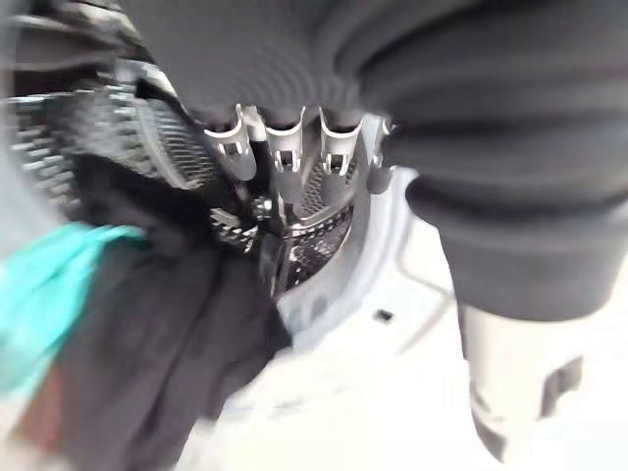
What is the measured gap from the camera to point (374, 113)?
2.69 inches

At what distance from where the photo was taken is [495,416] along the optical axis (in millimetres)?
111

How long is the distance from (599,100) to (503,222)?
0.93 inches

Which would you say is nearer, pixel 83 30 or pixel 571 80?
pixel 571 80

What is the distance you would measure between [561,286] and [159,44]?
0.102 metres

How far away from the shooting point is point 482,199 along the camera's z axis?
0.063 m

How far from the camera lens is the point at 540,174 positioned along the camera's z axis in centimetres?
5.2

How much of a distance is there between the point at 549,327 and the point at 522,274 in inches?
0.79

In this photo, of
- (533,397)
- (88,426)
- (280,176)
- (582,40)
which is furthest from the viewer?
(88,426)

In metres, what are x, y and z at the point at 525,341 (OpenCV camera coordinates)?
(0.053, 0.023, 0.081)

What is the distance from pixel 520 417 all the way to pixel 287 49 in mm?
132

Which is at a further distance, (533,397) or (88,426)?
(88,426)

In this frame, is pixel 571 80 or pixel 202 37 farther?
pixel 202 37

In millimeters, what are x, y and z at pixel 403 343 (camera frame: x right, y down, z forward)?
(68, 74, 254)

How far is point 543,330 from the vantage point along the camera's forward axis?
7.5 cm

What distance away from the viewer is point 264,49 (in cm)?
6.4

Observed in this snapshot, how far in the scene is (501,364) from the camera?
0.090 m

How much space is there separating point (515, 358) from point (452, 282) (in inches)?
1.14

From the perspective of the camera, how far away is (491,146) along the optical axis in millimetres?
53

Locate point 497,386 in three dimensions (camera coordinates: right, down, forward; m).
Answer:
(0.056, 0.042, 0.097)

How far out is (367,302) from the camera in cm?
25.0

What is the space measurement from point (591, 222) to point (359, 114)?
2.35 inches

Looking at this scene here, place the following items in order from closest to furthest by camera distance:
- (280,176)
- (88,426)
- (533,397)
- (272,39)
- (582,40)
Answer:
1. (582,40)
2. (272,39)
3. (533,397)
4. (280,176)
5. (88,426)
